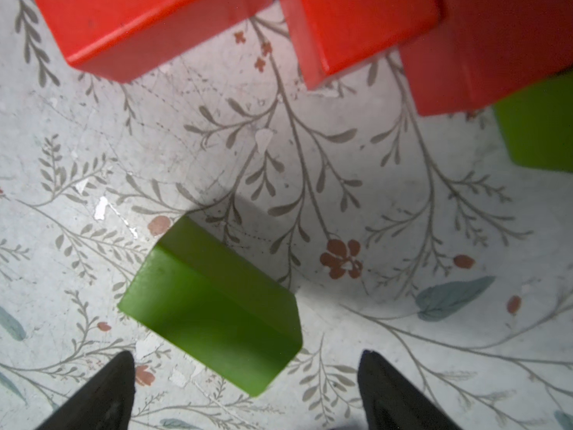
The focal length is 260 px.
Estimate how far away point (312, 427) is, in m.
0.140
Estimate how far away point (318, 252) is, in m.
0.111
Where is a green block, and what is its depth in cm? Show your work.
Location: (211, 309)
Opposite edges: (147, 256), (289, 363)
Size in pixels = sqrt((289 - 147)^2 + (363 - 256)^2) = 178 px
Actual size: about 5.9 cm
Depth = focal length * actual size / size in pixels = 260 * 5.9 / 178 = 8.6 cm
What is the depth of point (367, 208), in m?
0.105
